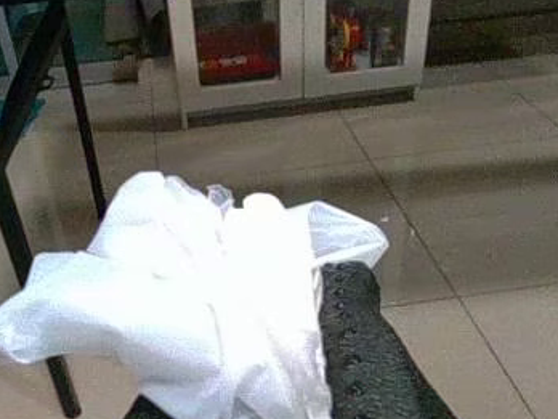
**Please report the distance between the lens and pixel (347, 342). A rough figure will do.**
approx. 7 cm

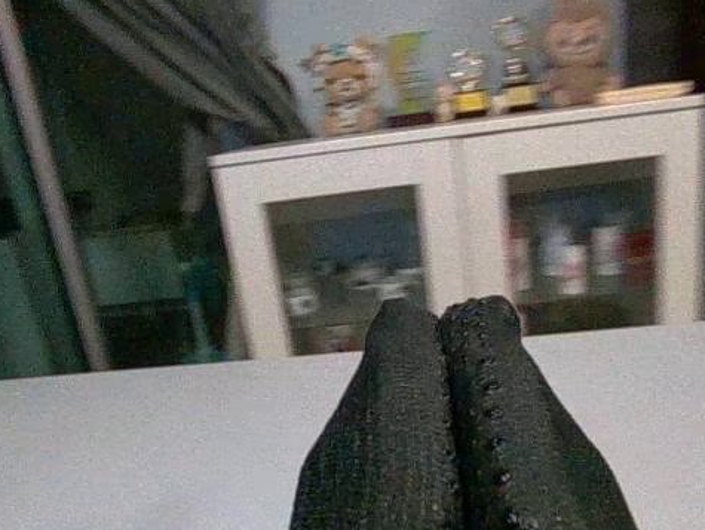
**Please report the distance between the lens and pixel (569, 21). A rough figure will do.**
approx. 105 cm

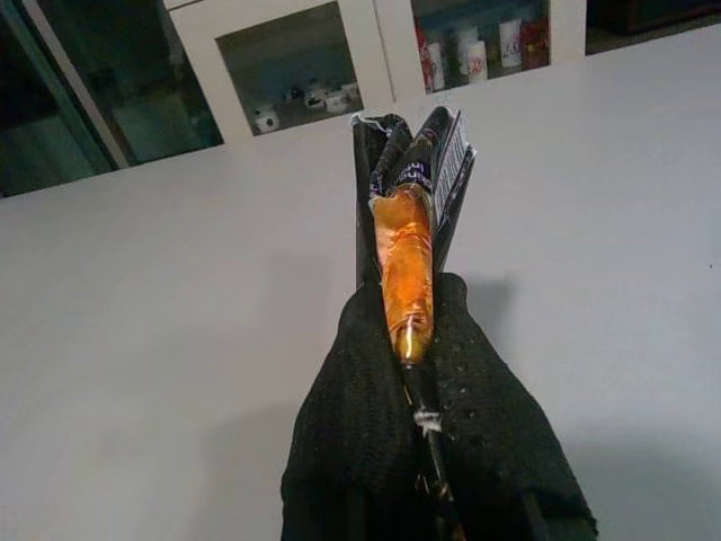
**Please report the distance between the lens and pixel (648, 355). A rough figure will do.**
approx. 15 cm

